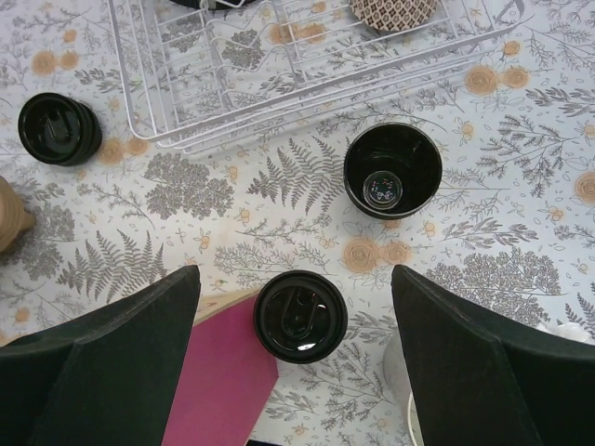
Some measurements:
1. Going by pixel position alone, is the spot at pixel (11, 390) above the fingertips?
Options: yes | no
no
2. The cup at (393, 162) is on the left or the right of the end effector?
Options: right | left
right
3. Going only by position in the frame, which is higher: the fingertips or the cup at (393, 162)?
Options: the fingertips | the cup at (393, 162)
the cup at (393, 162)
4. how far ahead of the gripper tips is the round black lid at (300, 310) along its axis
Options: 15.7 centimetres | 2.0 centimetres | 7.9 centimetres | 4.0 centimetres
7.9 centimetres
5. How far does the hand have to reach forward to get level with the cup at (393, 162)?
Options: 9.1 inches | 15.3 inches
9.1 inches
